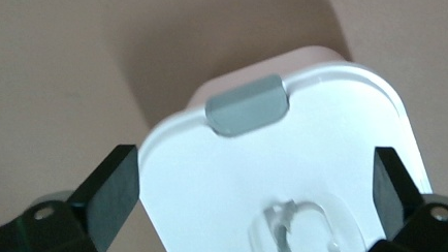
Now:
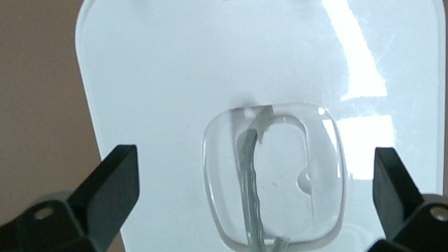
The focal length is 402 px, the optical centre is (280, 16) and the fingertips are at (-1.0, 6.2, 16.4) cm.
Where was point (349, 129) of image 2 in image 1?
[355, 202]
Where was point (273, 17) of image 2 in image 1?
[274, 139]
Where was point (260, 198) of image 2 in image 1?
out of view
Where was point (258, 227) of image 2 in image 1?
out of view
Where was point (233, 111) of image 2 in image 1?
[265, 211]
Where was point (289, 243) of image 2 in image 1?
out of view
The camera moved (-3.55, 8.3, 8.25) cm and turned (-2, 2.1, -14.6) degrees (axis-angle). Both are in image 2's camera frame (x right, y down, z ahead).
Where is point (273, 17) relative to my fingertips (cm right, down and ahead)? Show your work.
Match in image 1: (274, 139)
Lens distortion: small
With the camera's turn undone = (274, 139) rotated by (2, -2.1, 14.6) degrees = (231, 117)
Parallax in y = 117 − 17 = 100 px
Pixels from centre = 117 − 16 = 101 px
Depth = (focal length × move down − pixels from centre × move ahead) ÷ parallax = (402 × 8.3 − 101 × 8.25) ÷ 100 = (3336.6 − 833.25) ÷ 100 = 2503.35 ÷ 100 = 25.0 cm
Right of the camera = (x − centre x) × depth ÷ focal length = (273 − 280) × 25.0 ÷ 402 = -0.4 cm
Down from the camera = (y − centre y) × depth ÷ focal length = (17 − 16) × 25.0 ÷ 402 = 0.1 cm
From the fingertips = (right, down, depth) − fingertips = (-0.4, 0.1, 25.0) − (-1.0, 6.2, 16.4) = (0.6, -6.1, 8.6) cm
Between the fingers? no
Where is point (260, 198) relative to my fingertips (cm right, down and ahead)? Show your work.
Match in image 1: out of view, so can't triangulate
Depth by eye ≈ 28.8 cm
Right of the camera = (x − centre x) × depth ÷ focal length = (260 − 280) × 28.8 ÷ 402 = -1.4 cm
Down from the camera = (y − centre y) × depth ÷ focal length = (198 − 16) × 28.8 ÷ 402 = 13.0 cm
From the fingertips = (right, down, depth) − fingertips = (-1.4, 13.0, 28.8) − (-1.0, 6.2, 16.4) = (-0.4, 6.8, 12.4) cm
Between the fingers? no
